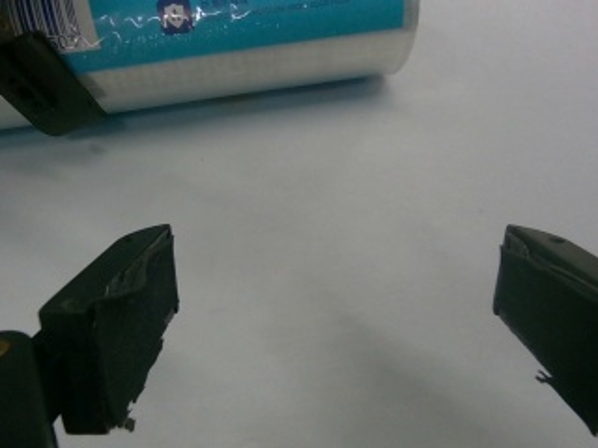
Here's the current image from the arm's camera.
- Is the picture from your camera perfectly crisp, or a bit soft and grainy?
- A bit soft and grainy.
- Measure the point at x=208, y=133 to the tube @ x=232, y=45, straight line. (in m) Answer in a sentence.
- The estimated distance from the tube @ x=232, y=45 to the point at x=208, y=133 is 0.039 meters.
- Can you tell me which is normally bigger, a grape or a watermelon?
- A watermelon is normally much bigger than a grape.
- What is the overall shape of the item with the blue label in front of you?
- It is a long cylinder, like a roll.
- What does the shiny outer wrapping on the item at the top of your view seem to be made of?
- It seems to be made of clear plastic film.
